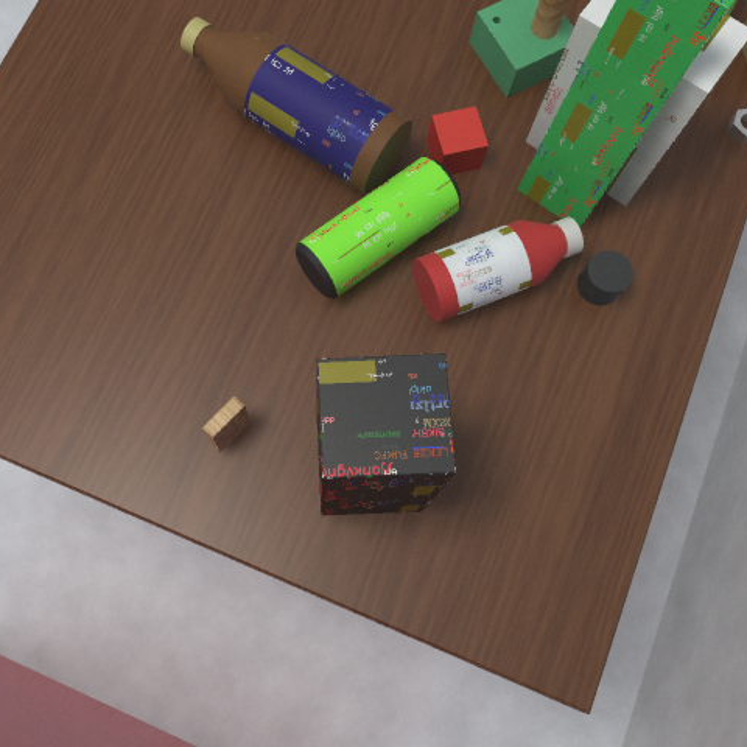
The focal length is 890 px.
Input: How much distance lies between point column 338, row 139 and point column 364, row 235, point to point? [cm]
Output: 8.2
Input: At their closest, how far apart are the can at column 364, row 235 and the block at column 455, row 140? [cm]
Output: 1.1
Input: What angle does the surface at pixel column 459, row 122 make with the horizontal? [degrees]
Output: 0
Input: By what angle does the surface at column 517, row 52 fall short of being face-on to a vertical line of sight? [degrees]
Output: 1
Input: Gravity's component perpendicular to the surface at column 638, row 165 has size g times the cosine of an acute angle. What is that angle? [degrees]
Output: 90
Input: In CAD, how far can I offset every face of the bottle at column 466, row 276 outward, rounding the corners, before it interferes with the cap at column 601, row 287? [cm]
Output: 1.0
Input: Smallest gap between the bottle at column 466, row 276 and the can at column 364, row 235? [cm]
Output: 1.4
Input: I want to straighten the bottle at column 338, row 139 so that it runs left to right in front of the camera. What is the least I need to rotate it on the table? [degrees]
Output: 35
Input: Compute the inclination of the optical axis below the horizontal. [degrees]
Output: 74
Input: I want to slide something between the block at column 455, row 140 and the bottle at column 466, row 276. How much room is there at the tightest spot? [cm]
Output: 6.7
